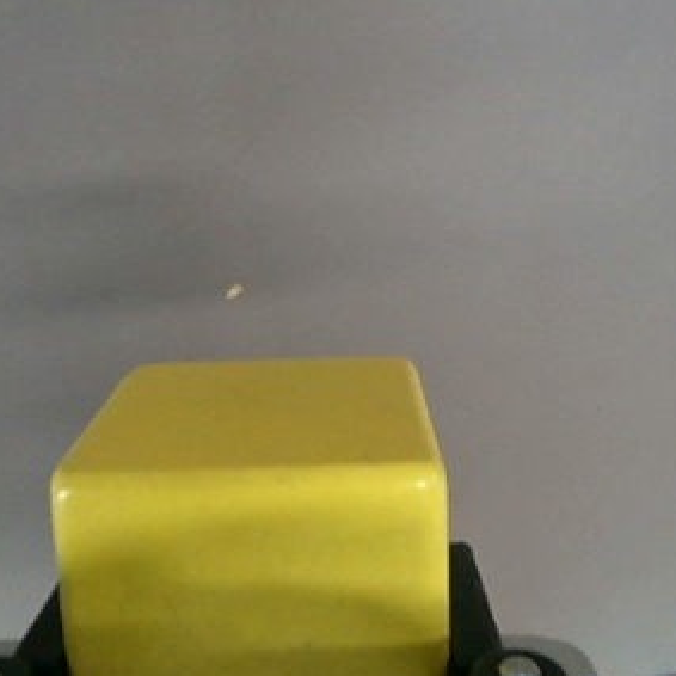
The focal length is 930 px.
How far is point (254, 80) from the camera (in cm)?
34.0
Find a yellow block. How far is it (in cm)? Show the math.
Pixel: (252, 507)
Edges: (64, 591), (446, 584)
Span in pixels = √((446 - 64)² + (591 - 584)²) = 382 px
Actual span ≈ 4.9 cm
Distance = focal length · actual span / span in pixels = 930 · 4.9 / 382 = 11.9 cm
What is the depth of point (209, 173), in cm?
35.6
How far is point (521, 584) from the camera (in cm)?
43.1
